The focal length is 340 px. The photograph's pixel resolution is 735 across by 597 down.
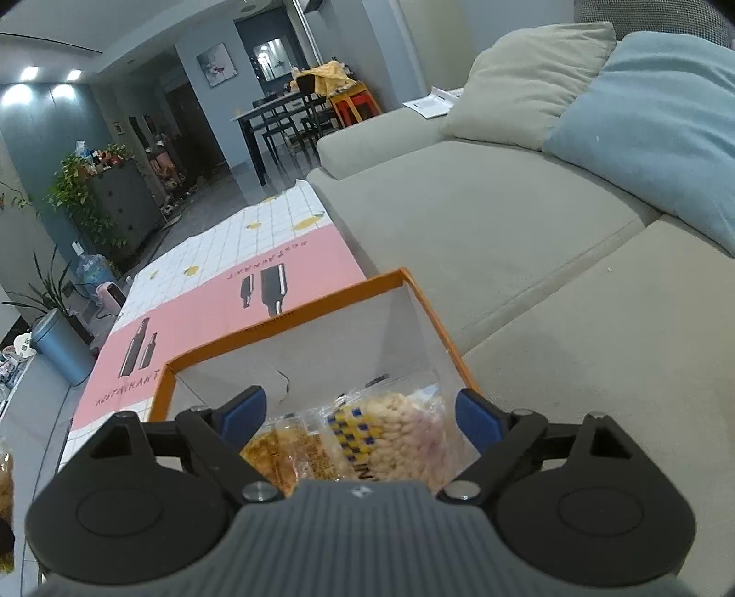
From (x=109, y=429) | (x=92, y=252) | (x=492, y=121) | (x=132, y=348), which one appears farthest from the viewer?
(x=92, y=252)

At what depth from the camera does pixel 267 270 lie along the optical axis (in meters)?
0.545

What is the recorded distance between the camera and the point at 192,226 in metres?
2.622

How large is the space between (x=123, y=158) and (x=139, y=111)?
79.35 inches

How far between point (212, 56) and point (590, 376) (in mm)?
4892

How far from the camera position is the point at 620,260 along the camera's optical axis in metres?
0.288

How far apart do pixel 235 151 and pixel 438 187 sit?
13.907 ft

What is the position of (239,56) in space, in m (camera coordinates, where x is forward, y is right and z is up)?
(3.293, -1.567, 3.232)

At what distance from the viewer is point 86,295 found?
1.900m

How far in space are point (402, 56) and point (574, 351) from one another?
229.1 cm

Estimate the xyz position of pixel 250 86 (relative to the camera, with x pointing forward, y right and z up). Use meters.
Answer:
(3.541, -1.421, 2.851)

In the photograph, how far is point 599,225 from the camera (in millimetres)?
345

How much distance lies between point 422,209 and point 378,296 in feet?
1.126

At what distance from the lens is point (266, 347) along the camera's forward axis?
0.244 meters

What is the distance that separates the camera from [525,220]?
40.6cm

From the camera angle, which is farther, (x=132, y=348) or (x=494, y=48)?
(x=494, y=48)

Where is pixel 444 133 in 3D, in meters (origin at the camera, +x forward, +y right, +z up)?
(0.810, 0.218, 0.469)

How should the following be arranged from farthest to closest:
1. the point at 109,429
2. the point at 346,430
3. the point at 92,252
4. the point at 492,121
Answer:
the point at 92,252
the point at 492,121
the point at 346,430
the point at 109,429

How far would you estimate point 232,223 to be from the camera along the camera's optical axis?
0.839m

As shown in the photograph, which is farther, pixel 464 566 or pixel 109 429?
pixel 109 429

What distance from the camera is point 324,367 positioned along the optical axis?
0.869 feet

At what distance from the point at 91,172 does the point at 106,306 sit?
1.360m
